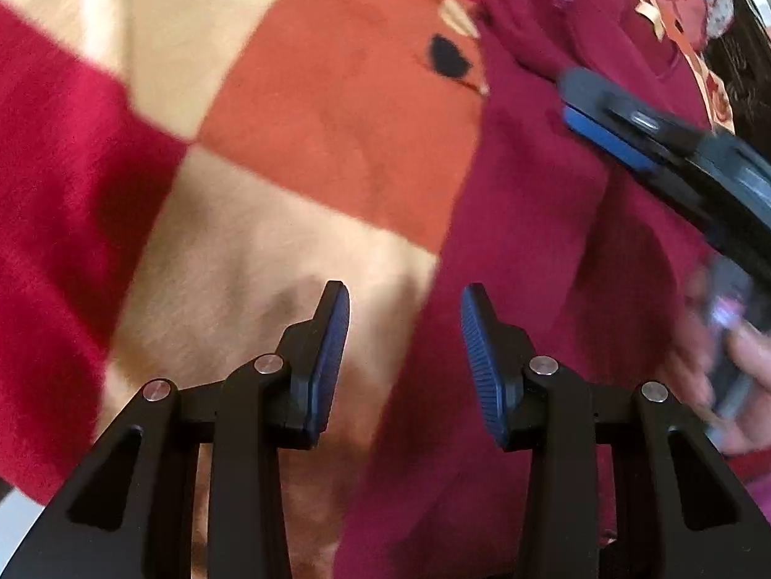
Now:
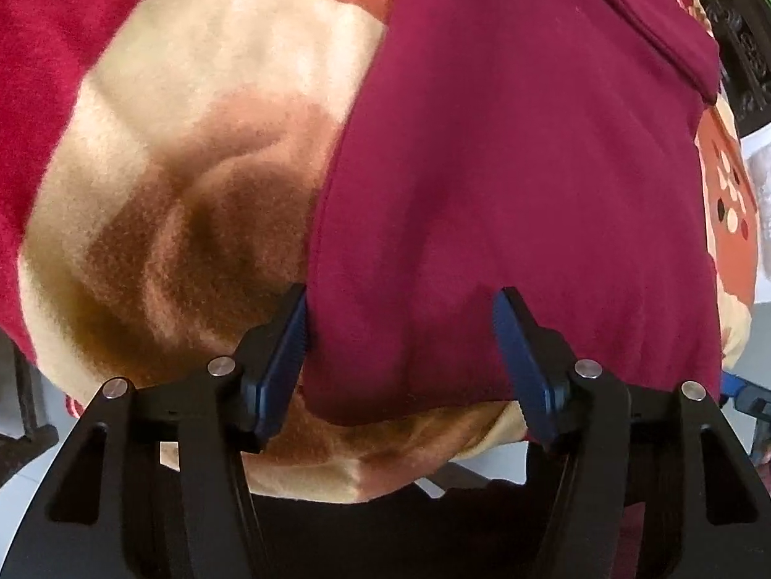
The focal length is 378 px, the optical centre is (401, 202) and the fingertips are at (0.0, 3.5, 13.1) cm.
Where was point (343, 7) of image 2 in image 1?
[377, 235]
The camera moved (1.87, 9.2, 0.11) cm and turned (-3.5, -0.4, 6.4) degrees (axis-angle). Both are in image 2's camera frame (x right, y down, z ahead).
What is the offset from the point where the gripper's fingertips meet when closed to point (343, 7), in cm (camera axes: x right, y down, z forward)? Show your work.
In image 1: (377, 235)
Lens distortion: too large to triangulate
Depth by eye ~ 15.5 cm
Right of the camera ~ -2.7 cm
Down from the camera ~ -8.9 cm
From the fingertips = (right, down, depth) - fingertips = (-2.7, -8.9, 15.5) - (0.0, 3.5, 13.1) = (-2.7, -12.4, 2.4) cm
Between the fingers? no
